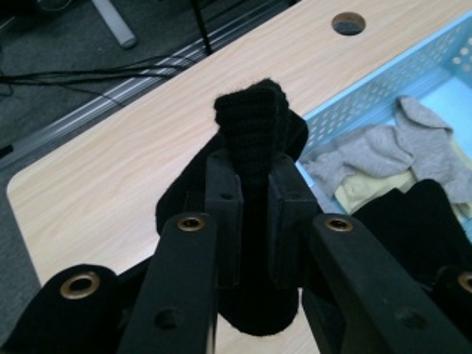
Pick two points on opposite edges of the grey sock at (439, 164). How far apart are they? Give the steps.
Actual size ≈ 14.3 cm
Endpoints: (403, 97), (460, 202)
Size in pixels = √((460 − 403)² + (202 − 97)²) = 119 px
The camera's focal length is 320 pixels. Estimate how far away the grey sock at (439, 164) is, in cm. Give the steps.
Distance = focal length × actual size ÷ size in pixels = 320 × 14.3 ÷ 119 = 38.5 cm
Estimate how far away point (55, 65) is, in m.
1.403
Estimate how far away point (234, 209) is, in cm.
8.4
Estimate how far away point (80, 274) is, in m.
0.063
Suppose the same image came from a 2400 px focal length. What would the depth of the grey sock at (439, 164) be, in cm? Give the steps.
Distance = focal length × actual size ÷ size in pixels = 2400 × 14.3 ÷ 119 = 288.4 cm
